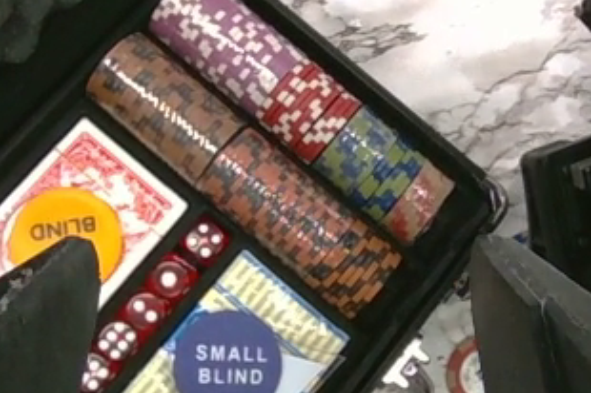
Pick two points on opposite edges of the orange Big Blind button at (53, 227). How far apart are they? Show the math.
Actual span ≈ 4.8 cm
Opposite edges: (14, 221), (123, 240)
Apparent span = √((123 - 14)² + (240 - 221)²) = 111 px
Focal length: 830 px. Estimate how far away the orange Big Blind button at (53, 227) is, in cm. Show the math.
Depth = focal length × actual span / apparent span = 830 × 4.8 / 111 = 35.9 cm
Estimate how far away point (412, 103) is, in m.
0.44
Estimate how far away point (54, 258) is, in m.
0.13
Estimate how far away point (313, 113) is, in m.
0.38
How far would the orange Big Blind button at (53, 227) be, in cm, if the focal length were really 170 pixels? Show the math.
Depth = focal length × actual span / apparent span = 170 × 4.8 / 111 = 7.4 cm
